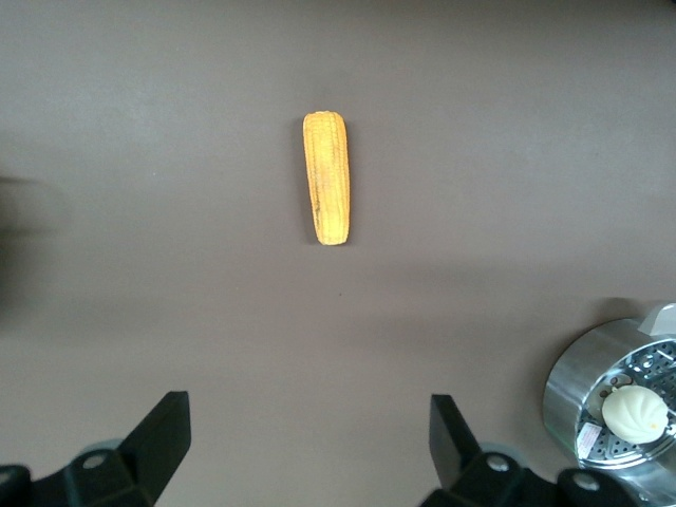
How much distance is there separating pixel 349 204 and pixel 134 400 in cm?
39.6

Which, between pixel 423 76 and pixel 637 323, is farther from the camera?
pixel 637 323

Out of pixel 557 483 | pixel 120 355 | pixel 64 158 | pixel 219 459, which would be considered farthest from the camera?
pixel 219 459

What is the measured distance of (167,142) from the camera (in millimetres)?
493

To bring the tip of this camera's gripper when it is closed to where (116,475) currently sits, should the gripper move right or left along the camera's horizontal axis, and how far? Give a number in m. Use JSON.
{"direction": "left", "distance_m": 0.046}

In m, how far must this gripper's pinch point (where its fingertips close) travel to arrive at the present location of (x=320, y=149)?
0.346

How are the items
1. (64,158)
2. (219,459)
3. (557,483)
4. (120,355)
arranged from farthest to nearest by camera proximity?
1. (219,459)
2. (120,355)
3. (64,158)
4. (557,483)

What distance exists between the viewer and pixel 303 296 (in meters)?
0.539

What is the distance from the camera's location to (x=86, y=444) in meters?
0.562

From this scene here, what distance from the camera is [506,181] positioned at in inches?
20.66

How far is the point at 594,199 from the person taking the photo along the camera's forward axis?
1.758 ft

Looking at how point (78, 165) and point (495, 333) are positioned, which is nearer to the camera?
point (78, 165)

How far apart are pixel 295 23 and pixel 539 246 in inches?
16.42

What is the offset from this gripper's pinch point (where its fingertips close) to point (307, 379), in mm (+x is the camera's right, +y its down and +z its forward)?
(-34, 112, 398)

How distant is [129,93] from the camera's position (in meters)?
0.480

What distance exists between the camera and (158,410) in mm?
129

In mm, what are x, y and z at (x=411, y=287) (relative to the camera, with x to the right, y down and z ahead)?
(94, 43, 545)

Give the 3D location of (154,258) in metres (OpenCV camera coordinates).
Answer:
(-0.237, 0.004, 0.519)

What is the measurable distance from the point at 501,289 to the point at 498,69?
0.282 meters

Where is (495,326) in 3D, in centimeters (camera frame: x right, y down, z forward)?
(21.4, 9.9, 56.3)

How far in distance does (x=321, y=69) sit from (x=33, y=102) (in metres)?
0.341

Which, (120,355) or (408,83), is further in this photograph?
(120,355)

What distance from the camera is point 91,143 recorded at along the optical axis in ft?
1.601

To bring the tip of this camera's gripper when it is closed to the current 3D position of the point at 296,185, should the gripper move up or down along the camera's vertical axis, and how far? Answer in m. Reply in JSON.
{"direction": "up", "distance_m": 0.147}

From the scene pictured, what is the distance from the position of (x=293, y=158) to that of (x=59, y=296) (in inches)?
13.73

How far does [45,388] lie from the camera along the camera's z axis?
544 millimetres

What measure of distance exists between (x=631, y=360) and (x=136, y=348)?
2.256ft
